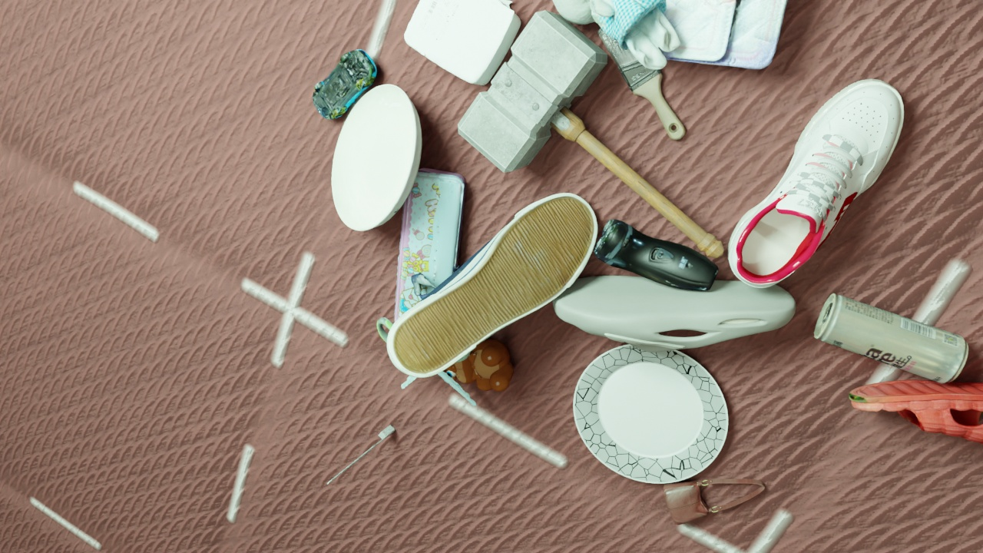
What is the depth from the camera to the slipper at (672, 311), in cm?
80.9
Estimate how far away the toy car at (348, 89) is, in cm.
90.0
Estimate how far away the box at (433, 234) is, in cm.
91.3
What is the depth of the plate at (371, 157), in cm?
87.5
